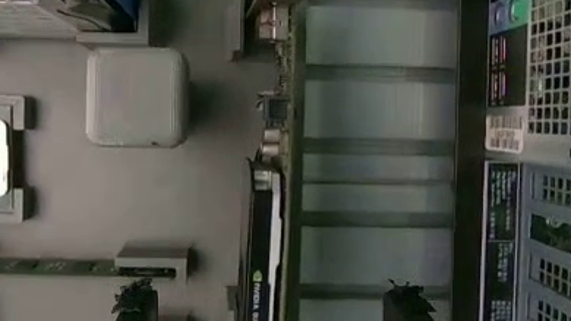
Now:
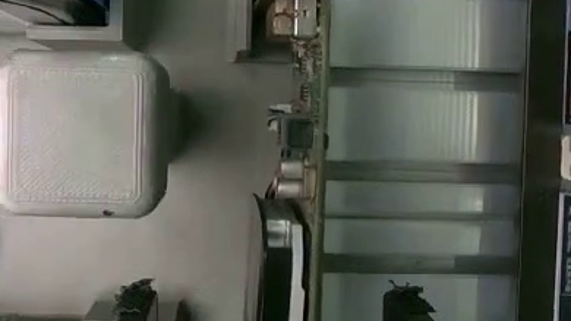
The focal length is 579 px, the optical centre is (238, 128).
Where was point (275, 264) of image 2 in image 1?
[260, 204]
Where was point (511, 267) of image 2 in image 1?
[449, 221]
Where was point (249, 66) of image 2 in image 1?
[242, 62]
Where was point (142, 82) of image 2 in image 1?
[174, 65]
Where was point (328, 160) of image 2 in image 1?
[305, 136]
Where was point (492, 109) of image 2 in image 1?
[434, 96]
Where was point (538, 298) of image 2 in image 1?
[469, 243]
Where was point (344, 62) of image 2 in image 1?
[317, 60]
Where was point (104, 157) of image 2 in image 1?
[152, 109]
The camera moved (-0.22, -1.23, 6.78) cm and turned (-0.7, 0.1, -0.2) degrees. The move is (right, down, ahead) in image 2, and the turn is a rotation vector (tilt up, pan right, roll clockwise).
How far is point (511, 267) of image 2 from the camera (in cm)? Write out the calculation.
Same point in image 1: (449, 221)
Lens distortion: small
With the camera's turn undone = (449, 221) rotated by (0.7, -0.1, 0.2) degrees = (447, 214)
Disparity in x = 447 - 511 = -64 px
Pixels from centre = 447 - 238 = 209 px
Depth = (focal length * move right - pixels from centre * move ahead) / disparity = (579 * (-0.22) - 209 * 6.78) / (-64) = (-127.38 - 1417.02) / (-64) = -1544.4 / (-64) = 24.1 cm
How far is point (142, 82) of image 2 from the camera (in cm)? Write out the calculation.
Same point in image 1: (174, 65)
Lens distortion: small
With the camera's turn undone = (174, 65) rotated by (0.7, -0.1, 0.2) degrees = (173, 58)
Disparity in x = 173 - 142 = 31 px
Pixels from centre = 173 - 238 = -65 px
Depth = (focal length * move right - pixels from centre * move ahead) / disparity = (579 * (-0.22) - (-65) * 6.78) / 31 = (-127.38 - (-440.7)) / 31 = 313.32 / 31 = 10.1 cm
